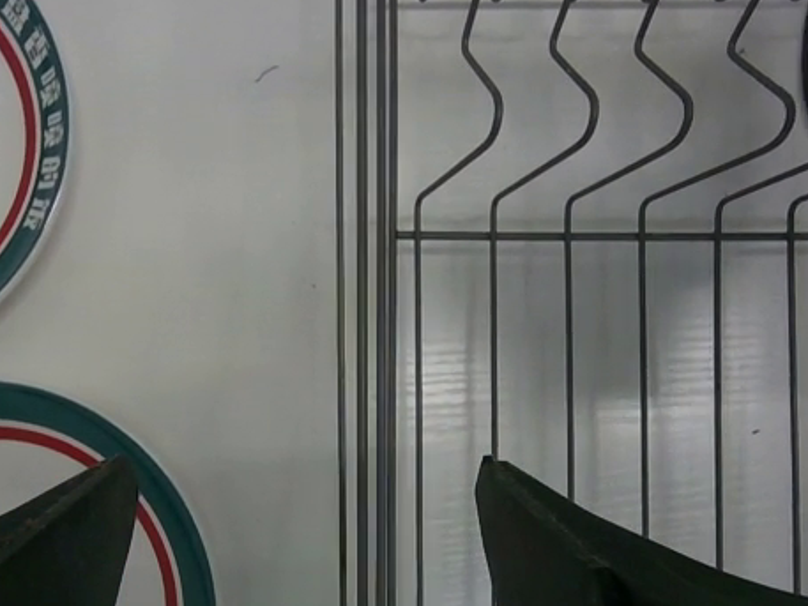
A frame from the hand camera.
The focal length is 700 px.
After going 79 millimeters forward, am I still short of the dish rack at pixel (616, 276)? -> yep
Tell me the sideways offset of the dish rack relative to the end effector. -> It's 129 millimeters right.
